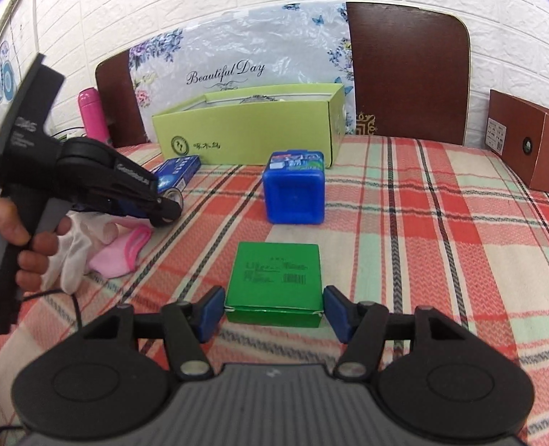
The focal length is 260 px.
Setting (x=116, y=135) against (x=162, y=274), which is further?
(x=116, y=135)

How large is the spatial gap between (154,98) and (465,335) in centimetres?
65.1

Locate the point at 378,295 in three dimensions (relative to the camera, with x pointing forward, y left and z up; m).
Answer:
(0.175, -0.074, -0.051)

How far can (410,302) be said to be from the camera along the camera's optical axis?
165 mm

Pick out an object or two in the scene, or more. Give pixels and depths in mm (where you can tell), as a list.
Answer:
- blue tub (294, 189): 231 mm
- green box (275, 280): 137 mm
- pink bottle (91, 115): 531 mm
- light-green box (246, 133): 339 mm
- brown box (524, 136)

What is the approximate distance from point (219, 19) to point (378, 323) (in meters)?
0.540

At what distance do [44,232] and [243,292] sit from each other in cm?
15.3

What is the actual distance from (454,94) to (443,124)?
60mm

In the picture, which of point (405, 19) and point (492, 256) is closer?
point (492, 256)

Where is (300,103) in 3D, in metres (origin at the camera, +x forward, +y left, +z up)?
(0.290, -0.031, 0.140)

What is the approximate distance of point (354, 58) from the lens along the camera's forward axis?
374 mm

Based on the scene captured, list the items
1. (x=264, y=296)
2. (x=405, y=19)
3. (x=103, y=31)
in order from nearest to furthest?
1. (x=264, y=296)
2. (x=405, y=19)
3. (x=103, y=31)

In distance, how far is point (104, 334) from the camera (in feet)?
0.228

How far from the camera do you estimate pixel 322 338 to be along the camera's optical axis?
0.153m

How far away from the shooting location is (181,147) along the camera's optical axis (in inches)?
15.27

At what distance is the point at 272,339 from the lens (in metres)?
0.157

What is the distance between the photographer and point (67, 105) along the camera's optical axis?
640mm

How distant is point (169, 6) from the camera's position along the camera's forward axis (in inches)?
15.90
